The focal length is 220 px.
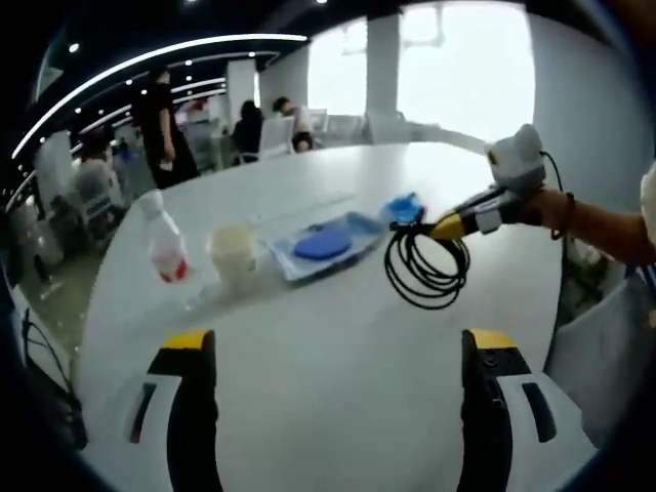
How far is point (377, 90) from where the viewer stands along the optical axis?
243.9cm

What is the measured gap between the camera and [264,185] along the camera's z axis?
66.7 cm

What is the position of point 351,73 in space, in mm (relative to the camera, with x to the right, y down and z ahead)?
(230, -2667, 2701)

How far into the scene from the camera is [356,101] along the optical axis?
290.7 centimetres

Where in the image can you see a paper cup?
(233, 252)

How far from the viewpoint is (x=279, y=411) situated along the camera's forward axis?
0.162 m

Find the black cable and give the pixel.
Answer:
(425,269)

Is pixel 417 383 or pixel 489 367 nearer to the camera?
pixel 489 367

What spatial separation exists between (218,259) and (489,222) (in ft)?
1.095

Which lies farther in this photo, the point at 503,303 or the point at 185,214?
the point at 185,214

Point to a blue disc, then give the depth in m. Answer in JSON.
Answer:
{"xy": [323, 242], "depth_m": 0.381}

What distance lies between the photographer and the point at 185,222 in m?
0.469

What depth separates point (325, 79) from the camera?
3155mm

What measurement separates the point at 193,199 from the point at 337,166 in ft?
1.830

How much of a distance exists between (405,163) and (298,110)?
214.2cm

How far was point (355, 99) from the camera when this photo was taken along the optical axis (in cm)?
290.4

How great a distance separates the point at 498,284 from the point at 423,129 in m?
2.422

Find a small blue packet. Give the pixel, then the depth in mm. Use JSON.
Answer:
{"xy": [404, 209], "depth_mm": 468}

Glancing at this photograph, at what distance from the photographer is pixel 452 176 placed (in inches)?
31.78

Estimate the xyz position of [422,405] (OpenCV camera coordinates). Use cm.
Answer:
(8.9, 17.1, 16.4)

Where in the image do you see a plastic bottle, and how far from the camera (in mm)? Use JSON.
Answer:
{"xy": [163, 237], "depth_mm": 197}

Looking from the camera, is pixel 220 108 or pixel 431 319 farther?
pixel 220 108
